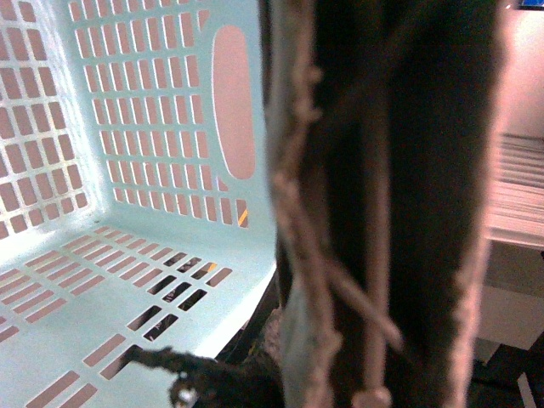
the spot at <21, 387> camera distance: 18.4 cm
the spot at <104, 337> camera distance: 20.8 cm
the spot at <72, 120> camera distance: 28.9 cm
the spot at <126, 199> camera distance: 31.1 cm
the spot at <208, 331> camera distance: 20.5 cm
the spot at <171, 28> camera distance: 23.2 cm
